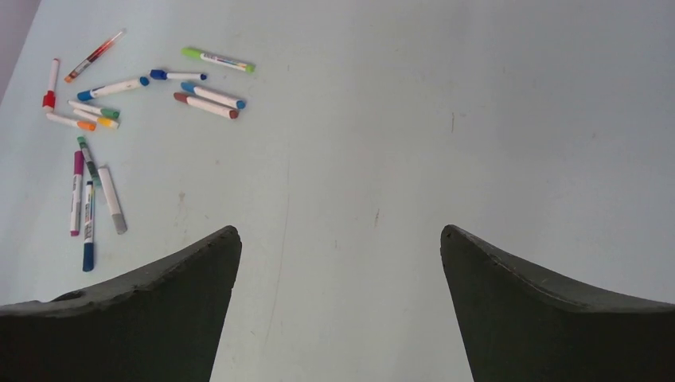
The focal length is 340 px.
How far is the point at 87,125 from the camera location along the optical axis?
570 millimetres

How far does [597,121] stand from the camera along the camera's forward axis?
0.347 metres

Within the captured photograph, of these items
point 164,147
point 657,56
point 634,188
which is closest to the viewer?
point 634,188

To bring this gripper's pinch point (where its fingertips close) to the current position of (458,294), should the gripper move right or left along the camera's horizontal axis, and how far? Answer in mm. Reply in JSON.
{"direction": "right", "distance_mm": 44}

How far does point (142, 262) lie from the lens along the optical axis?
47.6 centimetres

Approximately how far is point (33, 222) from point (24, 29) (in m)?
0.485

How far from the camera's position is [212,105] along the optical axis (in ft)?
1.625

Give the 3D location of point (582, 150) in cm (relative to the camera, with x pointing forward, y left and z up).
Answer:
(34.5, -24.6, 4.2)

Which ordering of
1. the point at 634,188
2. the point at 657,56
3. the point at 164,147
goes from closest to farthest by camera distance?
the point at 634,188 < the point at 657,56 < the point at 164,147

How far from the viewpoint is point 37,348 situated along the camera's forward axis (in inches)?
2.08

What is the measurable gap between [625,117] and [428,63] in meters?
0.212

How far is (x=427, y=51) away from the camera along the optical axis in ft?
1.390

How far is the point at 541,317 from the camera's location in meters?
0.073

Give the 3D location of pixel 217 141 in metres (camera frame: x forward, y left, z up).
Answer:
(0.486, 0.175, 0.071)

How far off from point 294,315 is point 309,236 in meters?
0.092

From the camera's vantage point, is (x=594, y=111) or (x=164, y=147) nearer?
(x=594, y=111)

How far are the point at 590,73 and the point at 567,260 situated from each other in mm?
201

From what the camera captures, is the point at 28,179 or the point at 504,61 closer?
the point at 504,61

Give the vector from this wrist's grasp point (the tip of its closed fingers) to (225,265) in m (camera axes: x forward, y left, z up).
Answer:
(-0.017, 0.044, -0.011)

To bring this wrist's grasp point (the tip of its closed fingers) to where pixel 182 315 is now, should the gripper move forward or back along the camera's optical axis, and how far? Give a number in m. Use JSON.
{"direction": "back", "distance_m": 0.053}

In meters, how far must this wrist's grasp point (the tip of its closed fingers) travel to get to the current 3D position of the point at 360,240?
0.246

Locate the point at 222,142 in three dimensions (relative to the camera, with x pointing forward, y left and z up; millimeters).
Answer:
(483, 167, 69)

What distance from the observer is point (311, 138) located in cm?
44.2

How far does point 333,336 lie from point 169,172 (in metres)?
0.330

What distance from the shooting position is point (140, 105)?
0.551m

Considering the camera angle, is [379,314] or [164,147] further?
[164,147]

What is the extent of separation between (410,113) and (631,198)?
0.235 metres
